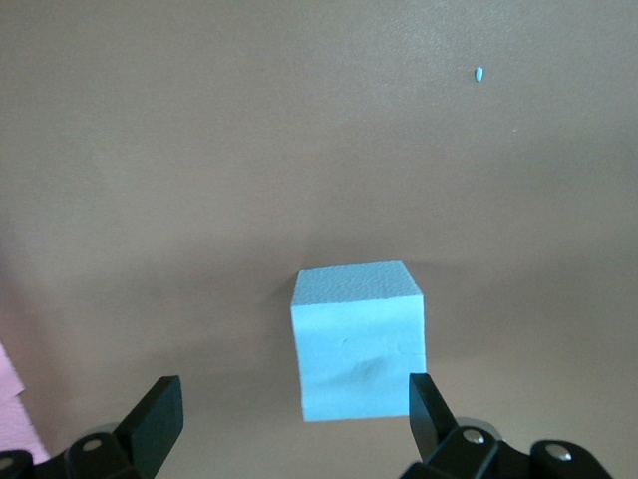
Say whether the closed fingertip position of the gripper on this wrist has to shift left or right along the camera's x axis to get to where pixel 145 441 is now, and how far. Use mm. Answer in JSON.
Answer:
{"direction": "left", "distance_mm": 44}

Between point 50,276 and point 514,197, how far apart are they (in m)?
0.277

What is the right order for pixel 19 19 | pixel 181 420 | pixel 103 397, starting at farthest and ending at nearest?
pixel 103 397
pixel 19 19
pixel 181 420

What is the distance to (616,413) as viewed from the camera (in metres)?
0.237

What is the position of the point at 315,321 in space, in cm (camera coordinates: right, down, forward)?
(-0.3, 3.6, 17.4)

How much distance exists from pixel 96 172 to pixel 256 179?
0.093 m

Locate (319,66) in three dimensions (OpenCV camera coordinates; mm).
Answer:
(-1, -92, 203)

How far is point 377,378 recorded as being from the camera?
0.179 metres

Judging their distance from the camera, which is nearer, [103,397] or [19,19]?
[19,19]

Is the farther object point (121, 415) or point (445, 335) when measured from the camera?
point (121, 415)

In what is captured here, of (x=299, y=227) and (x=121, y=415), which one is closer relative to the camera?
(x=299, y=227)

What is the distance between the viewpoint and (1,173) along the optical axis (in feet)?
0.725

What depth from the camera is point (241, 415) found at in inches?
9.77

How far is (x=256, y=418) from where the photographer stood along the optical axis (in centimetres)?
24.8

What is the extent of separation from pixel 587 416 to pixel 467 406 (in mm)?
75

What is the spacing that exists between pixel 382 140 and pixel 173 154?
4.56 inches

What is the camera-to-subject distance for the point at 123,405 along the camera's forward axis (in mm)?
250

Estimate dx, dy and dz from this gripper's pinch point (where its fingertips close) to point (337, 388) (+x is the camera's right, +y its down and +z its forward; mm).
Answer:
(18, 10, 17)

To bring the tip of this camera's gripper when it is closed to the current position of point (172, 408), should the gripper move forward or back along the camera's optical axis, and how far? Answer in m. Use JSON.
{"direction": "back", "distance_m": 0.024}

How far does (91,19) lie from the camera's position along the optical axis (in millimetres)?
202

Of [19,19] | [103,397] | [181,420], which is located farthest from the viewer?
[103,397]

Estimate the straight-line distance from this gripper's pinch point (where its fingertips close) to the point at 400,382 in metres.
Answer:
0.050

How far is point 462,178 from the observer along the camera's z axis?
21.2cm

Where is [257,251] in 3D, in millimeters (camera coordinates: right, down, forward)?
(-37, 6, 225)

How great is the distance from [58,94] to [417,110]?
19.7cm

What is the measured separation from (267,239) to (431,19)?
0.475 ft

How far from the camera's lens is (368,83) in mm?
204
